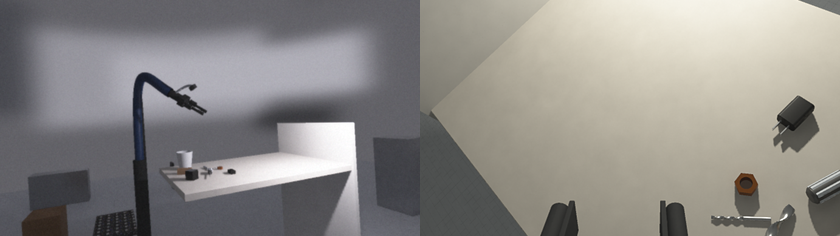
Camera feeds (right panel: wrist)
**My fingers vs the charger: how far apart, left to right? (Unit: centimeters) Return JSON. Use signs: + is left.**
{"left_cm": -20.9}

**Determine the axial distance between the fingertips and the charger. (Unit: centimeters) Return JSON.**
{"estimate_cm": 28.6}

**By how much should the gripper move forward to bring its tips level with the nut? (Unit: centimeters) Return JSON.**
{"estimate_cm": 23.4}

